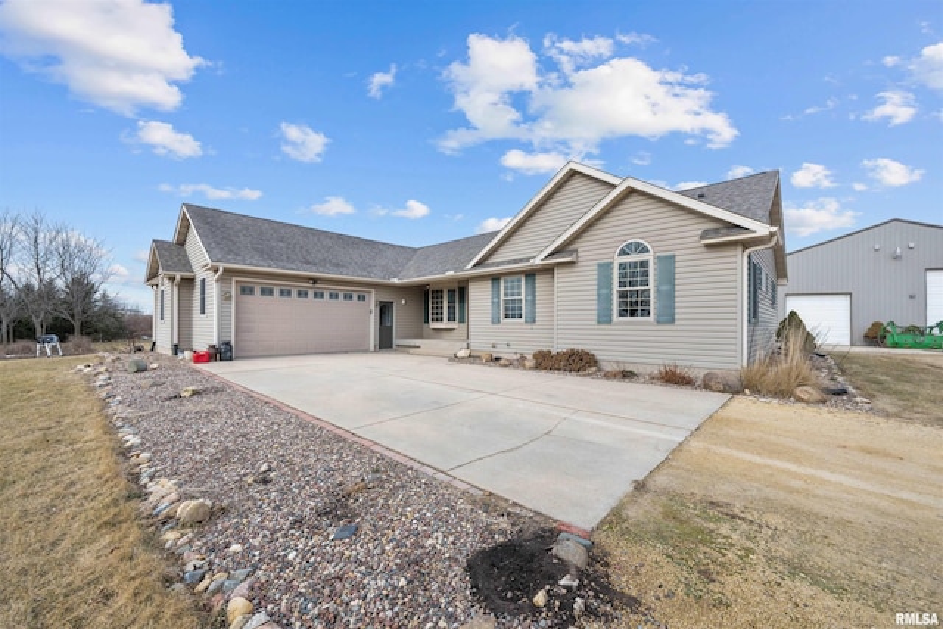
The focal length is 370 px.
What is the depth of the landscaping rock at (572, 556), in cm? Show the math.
Edges: (553, 544), (588, 562)
True size ≈ 23.1 cm
Size in the image = √((588 − 553)² + (562 − 544)²) = 39 px
Depth = focal length × true size / size in the image = 370 × 23.1 / 39 = 219.2 cm
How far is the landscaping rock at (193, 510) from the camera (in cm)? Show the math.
Edges: (175, 515), (211, 509)
True size ≈ 26.7 cm
Size in the image = √((211 − 175)² + (515 − 509)²) = 36 px
Depth = focal length × true size / size in the image = 370 × 26.7 / 36 = 274.4 cm
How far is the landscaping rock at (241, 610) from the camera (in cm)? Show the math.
Edges: (239, 596), (239, 628)
True size ≈ 16.6 cm
Size in the image = 628 − 596 = 32 px
Depth = focal length × true size / size in the image = 370 × 16.6 / 32 = 191.9 cm
